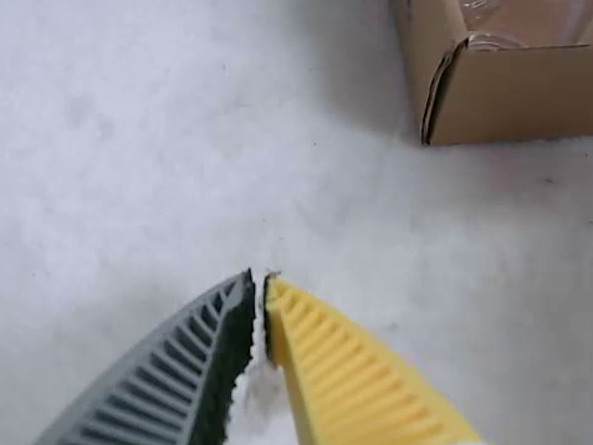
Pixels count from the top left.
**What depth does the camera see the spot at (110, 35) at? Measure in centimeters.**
22.2

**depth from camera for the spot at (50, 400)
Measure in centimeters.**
16.2

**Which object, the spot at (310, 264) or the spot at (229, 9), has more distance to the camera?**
spot at (229, 9)

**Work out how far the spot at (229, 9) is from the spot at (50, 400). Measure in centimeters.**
15.9

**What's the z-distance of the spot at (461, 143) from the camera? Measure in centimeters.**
19.4

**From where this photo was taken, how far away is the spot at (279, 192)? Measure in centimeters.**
19.1

